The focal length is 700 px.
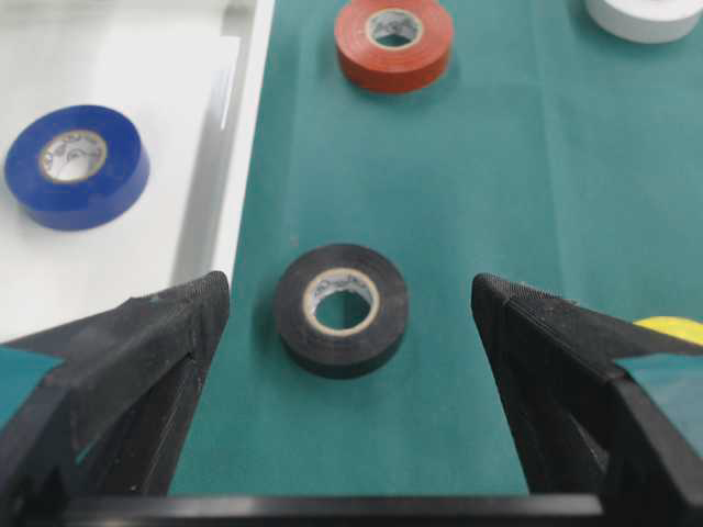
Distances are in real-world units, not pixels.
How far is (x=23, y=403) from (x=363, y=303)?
0.271 metres

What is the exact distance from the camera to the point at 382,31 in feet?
1.480

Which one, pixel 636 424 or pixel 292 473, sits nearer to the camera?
pixel 636 424

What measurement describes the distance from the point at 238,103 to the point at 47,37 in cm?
16.8

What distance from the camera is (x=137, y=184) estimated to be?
1.269 ft

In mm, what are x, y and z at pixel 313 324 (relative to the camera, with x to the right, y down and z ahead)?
(-13, 32, 333)

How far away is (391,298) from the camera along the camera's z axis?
0.339 m

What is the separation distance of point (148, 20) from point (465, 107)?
22.0 centimetres

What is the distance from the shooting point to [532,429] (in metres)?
0.131

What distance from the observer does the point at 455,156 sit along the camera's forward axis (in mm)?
404

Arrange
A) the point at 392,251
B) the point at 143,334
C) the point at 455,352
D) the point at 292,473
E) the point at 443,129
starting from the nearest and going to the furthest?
the point at 143,334 < the point at 292,473 < the point at 455,352 < the point at 392,251 < the point at 443,129

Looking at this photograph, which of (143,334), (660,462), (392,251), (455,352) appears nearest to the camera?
(660,462)

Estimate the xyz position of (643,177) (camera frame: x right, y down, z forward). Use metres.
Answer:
(0.170, -0.045, 0.392)

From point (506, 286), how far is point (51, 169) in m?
0.318

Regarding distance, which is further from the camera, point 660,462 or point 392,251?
point 392,251

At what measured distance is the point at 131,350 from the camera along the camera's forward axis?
107 mm

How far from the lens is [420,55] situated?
42.2 cm

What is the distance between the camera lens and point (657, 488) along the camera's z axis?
87mm

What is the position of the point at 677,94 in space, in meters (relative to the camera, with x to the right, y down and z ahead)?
(0.205, -0.099, 0.423)

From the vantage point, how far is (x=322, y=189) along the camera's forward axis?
39.5cm

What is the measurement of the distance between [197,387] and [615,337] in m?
0.082

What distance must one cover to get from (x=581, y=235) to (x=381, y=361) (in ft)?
0.434

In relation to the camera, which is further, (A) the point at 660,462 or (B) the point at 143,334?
(B) the point at 143,334
